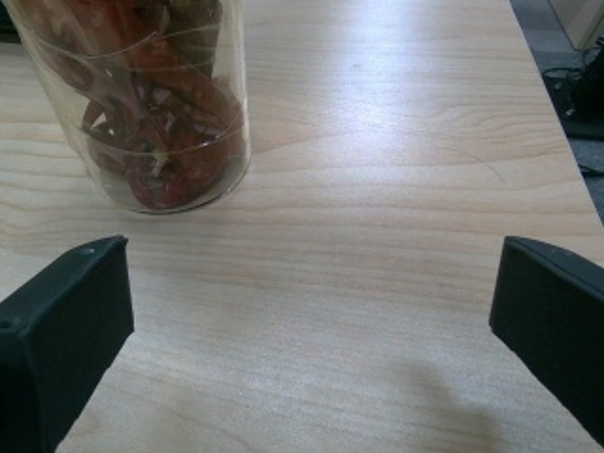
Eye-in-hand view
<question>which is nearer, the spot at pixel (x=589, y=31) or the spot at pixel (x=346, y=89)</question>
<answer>Of the spot at pixel (x=589, y=31) and the spot at pixel (x=346, y=89), the camera is closer to the spot at pixel (x=346, y=89).</answer>
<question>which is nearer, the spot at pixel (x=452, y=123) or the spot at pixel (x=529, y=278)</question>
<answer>Of the spot at pixel (x=452, y=123) and the spot at pixel (x=529, y=278), the camera is closer to the spot at pixel (x=529, y=278).</answer>
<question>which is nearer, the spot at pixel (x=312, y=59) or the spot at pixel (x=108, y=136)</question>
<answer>Of the spot at pixel (x=312, y=59) and the spot at pixel (x=108, y=136), the camera is closer to the spot at pixel (x=108, y=136).</answer>
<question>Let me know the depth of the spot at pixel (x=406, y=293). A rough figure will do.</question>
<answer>In camera coordinates, the spot at pixel (x=406, y=293) has a depth of 13 cm.</answer>
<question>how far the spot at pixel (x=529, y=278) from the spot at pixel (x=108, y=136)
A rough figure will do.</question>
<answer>Taking depth into account, the spot at pixel (x=529, y=278) and the spot at pixel (x=108, y=136) are 12 cm apart.</answer>
